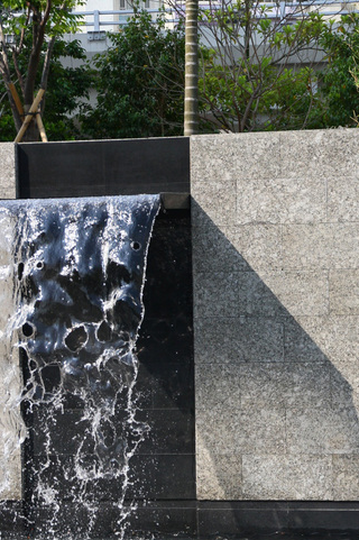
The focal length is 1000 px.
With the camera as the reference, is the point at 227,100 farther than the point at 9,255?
Yes

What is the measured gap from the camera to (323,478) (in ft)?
28.7

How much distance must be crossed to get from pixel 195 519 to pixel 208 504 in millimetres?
169

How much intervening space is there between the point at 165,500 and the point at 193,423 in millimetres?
738

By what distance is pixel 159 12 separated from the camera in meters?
20.8

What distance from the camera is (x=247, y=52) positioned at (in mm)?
16324

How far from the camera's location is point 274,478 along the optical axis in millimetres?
8821

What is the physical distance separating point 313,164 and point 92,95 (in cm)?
1608

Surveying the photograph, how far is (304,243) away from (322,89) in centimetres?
849

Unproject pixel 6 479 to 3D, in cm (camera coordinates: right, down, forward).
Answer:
(-159, 193, 917)

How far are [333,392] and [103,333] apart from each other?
211 cm

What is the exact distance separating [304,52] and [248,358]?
43.4 feet

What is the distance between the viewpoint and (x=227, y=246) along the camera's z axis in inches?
351

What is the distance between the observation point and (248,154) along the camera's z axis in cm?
888

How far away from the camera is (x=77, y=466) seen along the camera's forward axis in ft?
29.9

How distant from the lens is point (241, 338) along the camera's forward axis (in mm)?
8899

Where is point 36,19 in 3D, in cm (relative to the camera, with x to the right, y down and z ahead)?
(-207, -362, 1469)

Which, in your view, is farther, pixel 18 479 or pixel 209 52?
pixel 209 52

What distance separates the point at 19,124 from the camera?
1357 centimetres

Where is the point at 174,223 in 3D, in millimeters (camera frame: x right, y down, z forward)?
(-44, -412, 8989)

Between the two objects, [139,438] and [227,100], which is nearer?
[139,438]
